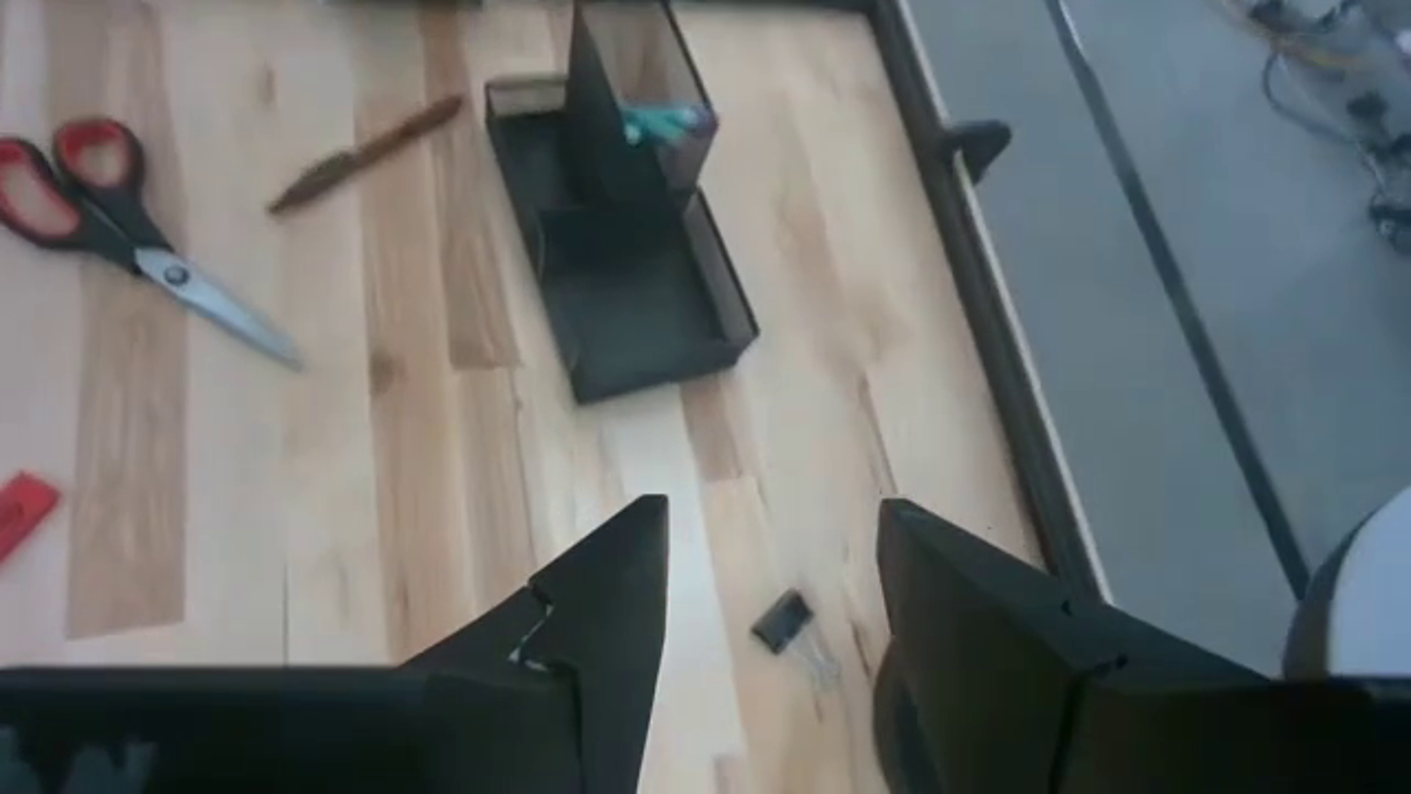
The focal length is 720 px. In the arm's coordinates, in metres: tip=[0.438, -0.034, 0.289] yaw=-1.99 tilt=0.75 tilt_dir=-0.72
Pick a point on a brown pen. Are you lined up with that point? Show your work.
Brown pen: pixel (364, 153)
Where the gripper would land if it went straight down: (575, 622)
Offset right in the picture ≈ -0.147 m
Offset up in the picture ≈ 0.271 m
Picture right, in the arm's axes = (cos(yaw), sin(yaw)) = (cos(-1.99), sin(-1.99)) = (-0.407, -0.913)
Picture up, in the arm's axes = (-sin(yaw), cos(yaw)) = (0.913, -0.407)
Move = offset right · picture right + offset up · picture up = -0.147 · (-0.407, -0.913) + 0.271 · (0.913, -0.407) = (0.307, 0.024) m
Target = tip + move = (0.438, -0.034) + (0.307, 0.024) = (0.745, -0.010) m
Distance to move = √(0.307² + 0.024²) = 0.308 m
Lined up (within 0.02 m)? 0.308 ≥ 0.02, so no
